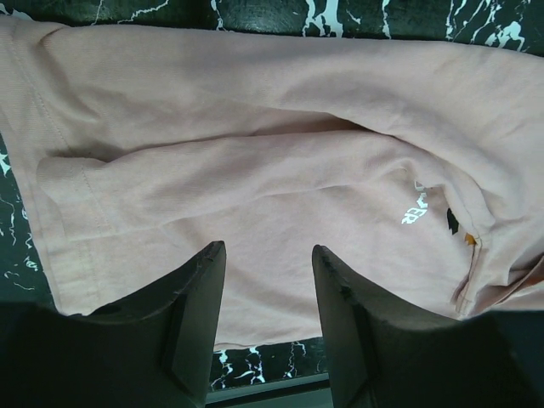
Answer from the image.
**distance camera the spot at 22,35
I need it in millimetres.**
The spot at 22,35 sits about 154 millimetres away.

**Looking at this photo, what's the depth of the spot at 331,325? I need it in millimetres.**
The spot at 331,325 sits about 107 millimetres away.

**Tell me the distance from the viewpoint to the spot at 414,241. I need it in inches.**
Looks like 12.2 inches.

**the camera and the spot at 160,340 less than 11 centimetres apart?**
yes

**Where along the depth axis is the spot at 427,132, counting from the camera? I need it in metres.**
About 0.211 metres from the camera.

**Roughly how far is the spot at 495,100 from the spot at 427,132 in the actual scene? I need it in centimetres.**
6.9 centimetres or so.

